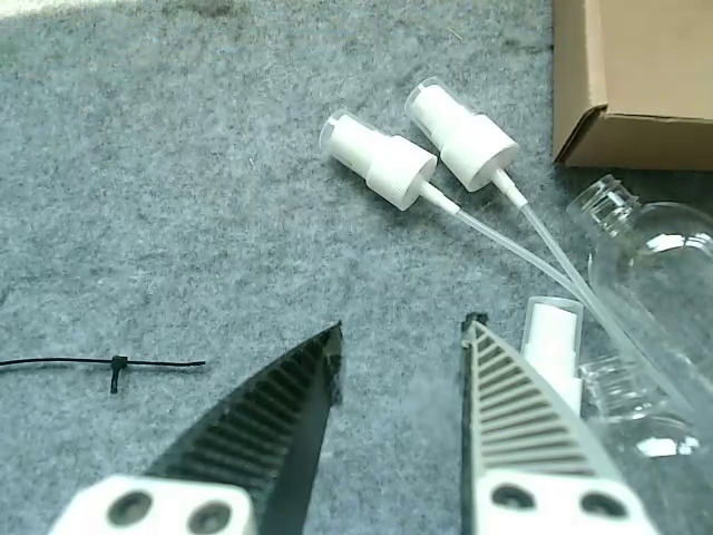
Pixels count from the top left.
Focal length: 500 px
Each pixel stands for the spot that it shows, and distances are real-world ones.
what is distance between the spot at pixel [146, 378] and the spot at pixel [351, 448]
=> Approx. 8.4 cm.
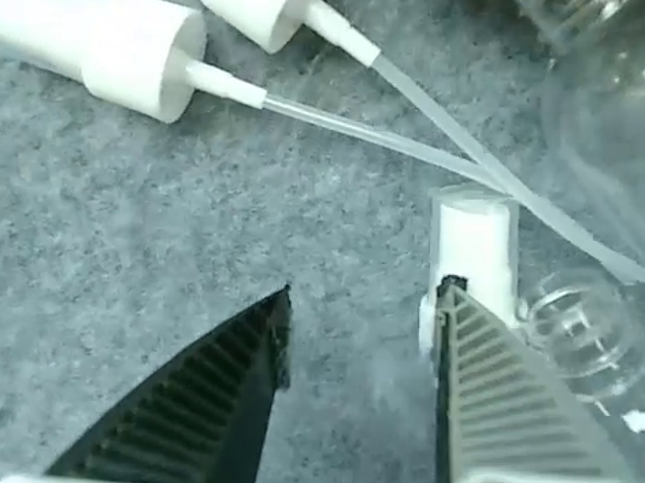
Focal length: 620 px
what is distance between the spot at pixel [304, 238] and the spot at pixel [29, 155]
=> Approx. 6.7 cm.
